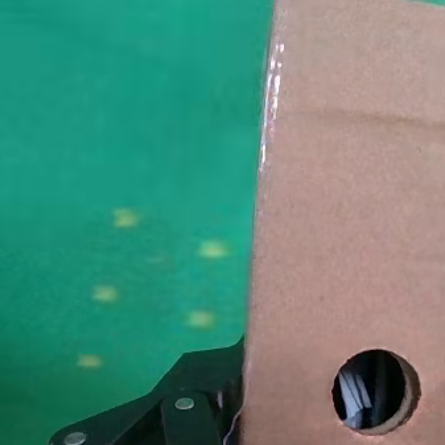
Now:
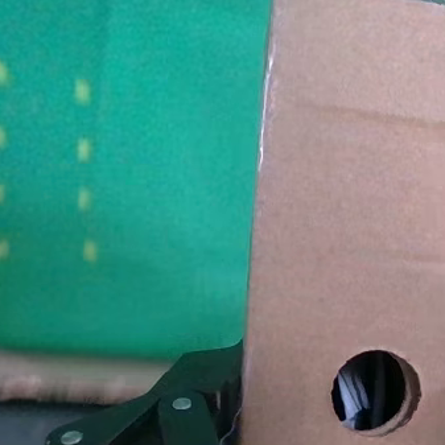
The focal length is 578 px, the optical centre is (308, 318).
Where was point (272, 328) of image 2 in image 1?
moved
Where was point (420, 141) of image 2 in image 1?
moved
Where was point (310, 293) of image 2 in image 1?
moved
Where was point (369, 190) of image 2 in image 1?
moved
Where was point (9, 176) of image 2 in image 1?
[104, 349]
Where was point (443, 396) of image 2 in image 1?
moved
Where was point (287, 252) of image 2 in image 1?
moved
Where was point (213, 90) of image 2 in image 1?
hidden
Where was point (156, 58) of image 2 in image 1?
hidden
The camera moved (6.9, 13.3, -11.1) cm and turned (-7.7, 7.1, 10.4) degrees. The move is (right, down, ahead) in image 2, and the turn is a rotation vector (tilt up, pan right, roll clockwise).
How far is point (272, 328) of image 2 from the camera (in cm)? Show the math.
Match in image 1: it moved, so can't triangulate
Estimated depth ≈ 12.7 cm
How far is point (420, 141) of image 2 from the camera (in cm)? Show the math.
Match in image 1: it moved, so can't triangulate
Estimated depth ≈ 12.9 cm
